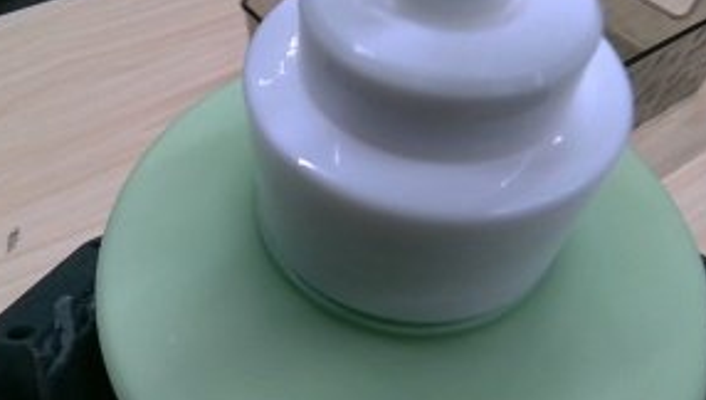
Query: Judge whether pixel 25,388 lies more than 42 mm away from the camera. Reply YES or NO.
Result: YES.
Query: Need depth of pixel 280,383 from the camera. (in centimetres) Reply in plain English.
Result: Relative to the camera, pixel 280,383 sits at a depth of 6.0 cm.
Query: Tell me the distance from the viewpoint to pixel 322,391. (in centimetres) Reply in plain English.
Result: Pixel 322,391 is at a depth of 5.9 cm.
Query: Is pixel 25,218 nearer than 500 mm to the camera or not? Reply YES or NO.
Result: YES.
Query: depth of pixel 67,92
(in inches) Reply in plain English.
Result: In this image, the depth of pixel 67,92 is roughly 14.0 in.
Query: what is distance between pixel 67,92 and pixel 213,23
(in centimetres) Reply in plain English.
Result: Pixel 67,92 and pixel 213,23 sit about 11.7 cm from each other.
